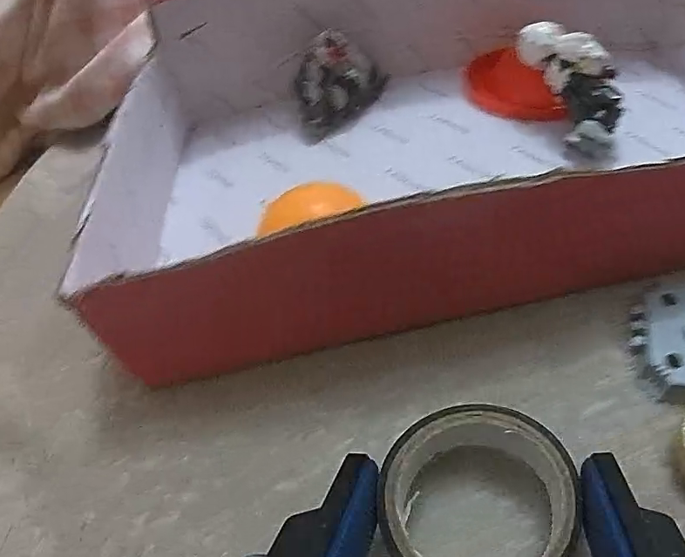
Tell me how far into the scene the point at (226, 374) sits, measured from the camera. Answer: roughly 17 cm
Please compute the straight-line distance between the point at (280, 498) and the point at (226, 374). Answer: roughly 5 cm
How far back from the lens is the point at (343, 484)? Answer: roughly 11 cm
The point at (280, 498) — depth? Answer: roughly 14 cm
